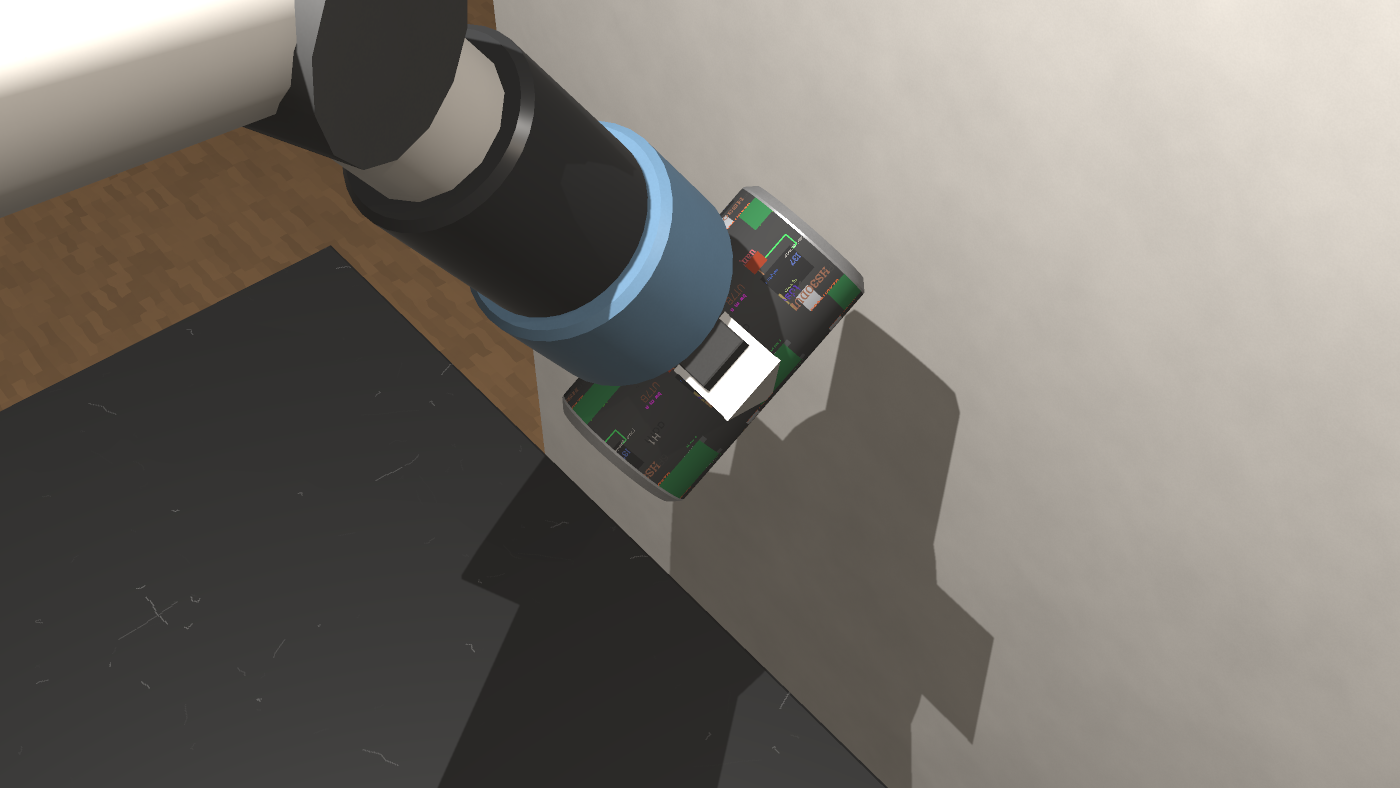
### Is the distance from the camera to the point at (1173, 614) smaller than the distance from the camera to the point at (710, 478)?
yes

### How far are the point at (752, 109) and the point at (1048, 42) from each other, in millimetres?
210 millimeters

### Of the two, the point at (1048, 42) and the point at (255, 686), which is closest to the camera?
the point at (1048, 42)

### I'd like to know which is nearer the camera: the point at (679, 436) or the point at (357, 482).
the point at (679, 436)

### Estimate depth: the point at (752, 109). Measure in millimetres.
789 millimeters

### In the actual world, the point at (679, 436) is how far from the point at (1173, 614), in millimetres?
254 millimeters

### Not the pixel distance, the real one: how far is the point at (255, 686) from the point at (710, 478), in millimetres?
369 millimeters

